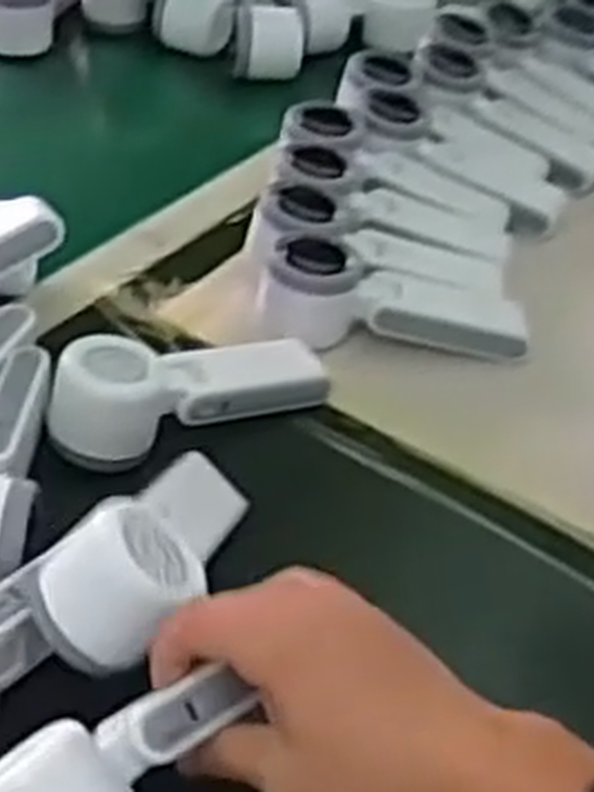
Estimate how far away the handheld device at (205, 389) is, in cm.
73.5
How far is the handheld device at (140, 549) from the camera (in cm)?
60.3
